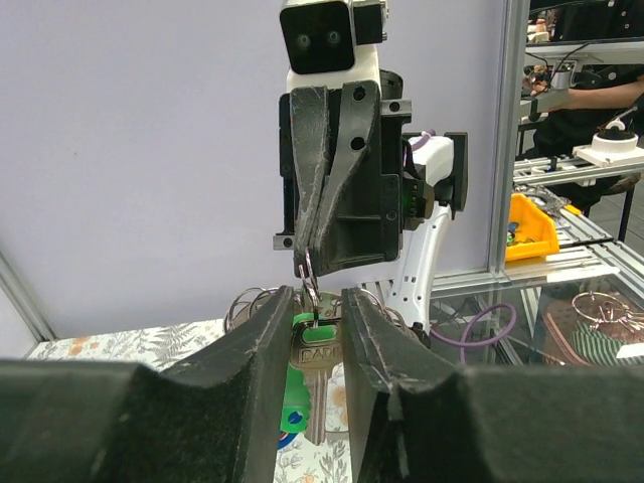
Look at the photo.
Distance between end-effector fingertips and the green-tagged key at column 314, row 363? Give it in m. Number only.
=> 0.031
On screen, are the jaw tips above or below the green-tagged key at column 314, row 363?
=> above
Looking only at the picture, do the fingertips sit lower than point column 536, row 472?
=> no
